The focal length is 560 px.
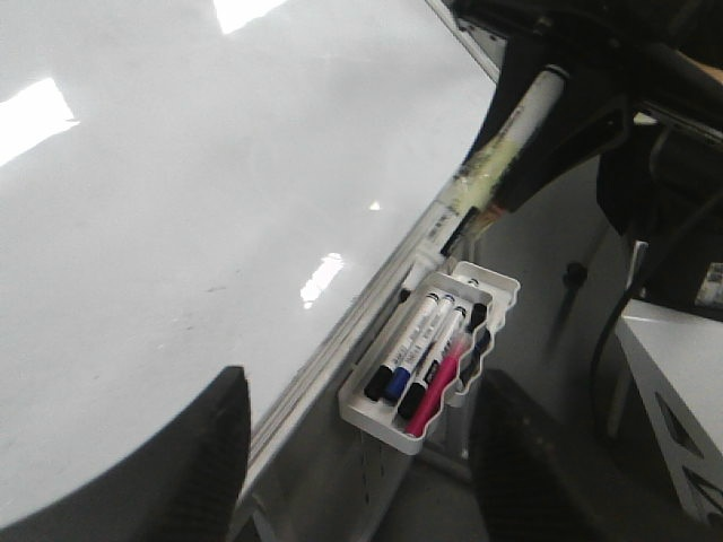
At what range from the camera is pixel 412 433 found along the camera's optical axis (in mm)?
475

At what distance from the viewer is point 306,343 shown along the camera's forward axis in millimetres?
343

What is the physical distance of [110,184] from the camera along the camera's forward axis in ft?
1.018

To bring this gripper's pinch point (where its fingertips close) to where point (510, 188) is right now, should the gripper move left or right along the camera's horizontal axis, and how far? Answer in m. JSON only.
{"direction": "right", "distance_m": 0.070}

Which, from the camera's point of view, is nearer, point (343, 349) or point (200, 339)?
point (200, 339)

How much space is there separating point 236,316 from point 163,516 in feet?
0.864

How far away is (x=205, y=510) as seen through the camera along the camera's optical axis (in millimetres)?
83

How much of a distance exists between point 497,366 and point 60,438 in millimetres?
1235

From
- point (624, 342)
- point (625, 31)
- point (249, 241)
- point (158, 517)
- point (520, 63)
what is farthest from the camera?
point (624, 342)

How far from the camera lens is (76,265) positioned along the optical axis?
28.4 cm

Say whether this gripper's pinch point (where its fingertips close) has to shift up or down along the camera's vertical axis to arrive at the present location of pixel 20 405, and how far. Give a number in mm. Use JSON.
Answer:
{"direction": "down", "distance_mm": 37}

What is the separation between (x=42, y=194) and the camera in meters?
0.288

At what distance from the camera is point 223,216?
0.344m

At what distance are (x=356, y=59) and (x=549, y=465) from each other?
443mm

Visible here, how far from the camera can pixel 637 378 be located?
512 millimetres

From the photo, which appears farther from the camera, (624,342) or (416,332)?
(416,332)

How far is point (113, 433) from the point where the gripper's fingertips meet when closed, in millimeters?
198

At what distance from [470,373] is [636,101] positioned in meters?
0.376

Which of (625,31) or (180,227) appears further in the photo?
(180,227)

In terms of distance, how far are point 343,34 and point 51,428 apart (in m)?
0.368

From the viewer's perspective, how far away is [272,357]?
0.327 metres

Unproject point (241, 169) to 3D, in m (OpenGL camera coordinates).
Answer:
(-0.079, 0.051, -0.365)

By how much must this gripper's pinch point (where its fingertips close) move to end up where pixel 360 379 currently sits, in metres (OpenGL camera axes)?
(-0.001, -0.089, -0.401)

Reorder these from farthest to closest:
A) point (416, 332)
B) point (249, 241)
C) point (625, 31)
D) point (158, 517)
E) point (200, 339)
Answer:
point (416, 332) > point (249, 241) > point (200, 339) > point (625, 31) > point (158, 517)

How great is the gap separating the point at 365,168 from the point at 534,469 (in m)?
0.364

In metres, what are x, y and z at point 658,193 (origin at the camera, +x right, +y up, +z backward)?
(0.250, 0.047, -0.476)

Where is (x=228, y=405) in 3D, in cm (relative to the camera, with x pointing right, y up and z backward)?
(-2.2, -2.6, -9.3)
